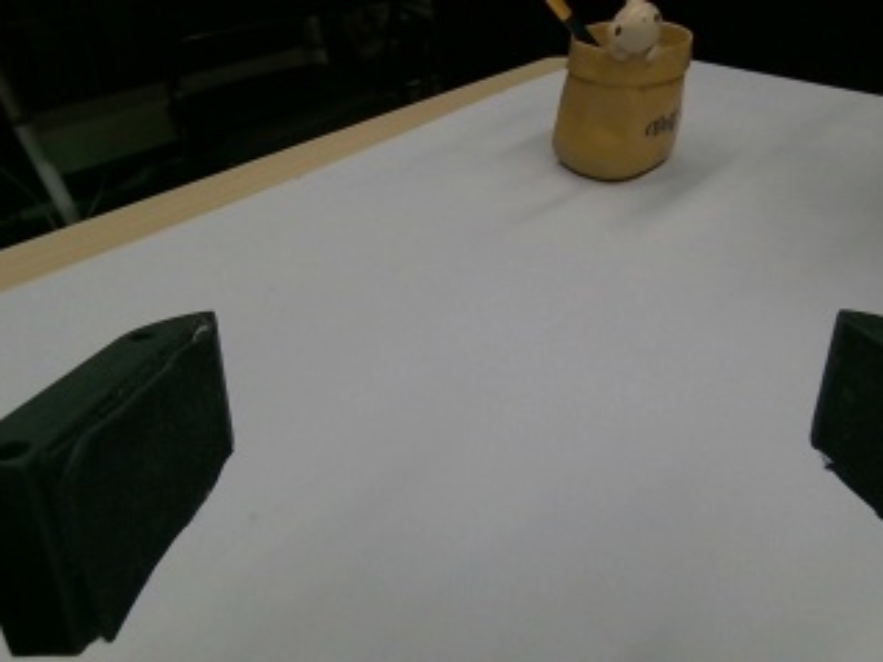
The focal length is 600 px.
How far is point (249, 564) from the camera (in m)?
0.190
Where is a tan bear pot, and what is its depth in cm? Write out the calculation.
Position in the image: (619, 106)
Edge pixels: (564, 88), (681, 109)
Apparent size = sqrt((681 - 564)^2 + (109 - 88)^2) = 119 px
Physical size ≈ 7.3 cm
Distance from the camera = focal length * physical size / apparent size = 600 * 7.3 / 119 = 36.8 cm
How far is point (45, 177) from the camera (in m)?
1.323
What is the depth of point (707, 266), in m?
0.309
